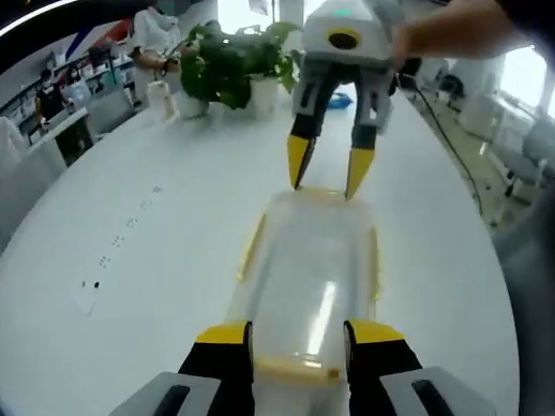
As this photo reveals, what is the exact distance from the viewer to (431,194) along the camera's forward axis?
33.8 centimetres

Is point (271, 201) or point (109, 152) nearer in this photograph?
point (271, 201)

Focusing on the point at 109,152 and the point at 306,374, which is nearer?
the point at 306,374

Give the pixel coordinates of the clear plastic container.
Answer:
(311, 273)

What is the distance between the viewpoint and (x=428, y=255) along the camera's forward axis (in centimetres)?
24.9

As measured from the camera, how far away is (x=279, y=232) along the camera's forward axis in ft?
0.98

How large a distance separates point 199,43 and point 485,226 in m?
0.74

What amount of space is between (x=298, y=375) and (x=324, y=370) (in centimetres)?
2.5

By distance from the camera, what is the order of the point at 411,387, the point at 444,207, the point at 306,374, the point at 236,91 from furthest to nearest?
the point at 236,91, the point at 444,207, the point at 306,374, the point at 411,387

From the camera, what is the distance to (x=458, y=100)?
2597mm

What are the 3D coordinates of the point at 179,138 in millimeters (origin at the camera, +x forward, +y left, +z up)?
(552, 265, 185)

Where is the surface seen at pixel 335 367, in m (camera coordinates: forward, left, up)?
(0.169, -0.051, -0.148)

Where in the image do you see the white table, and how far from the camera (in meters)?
[141,280], 0.248 meters

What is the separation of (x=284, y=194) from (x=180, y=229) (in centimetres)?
16.7

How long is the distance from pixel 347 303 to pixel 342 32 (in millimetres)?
252

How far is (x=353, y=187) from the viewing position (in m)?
0.20

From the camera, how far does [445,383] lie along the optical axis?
36 millimetres

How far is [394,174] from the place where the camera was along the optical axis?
0.38m

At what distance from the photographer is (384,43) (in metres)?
0.13

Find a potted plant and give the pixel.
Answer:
(231, 63)
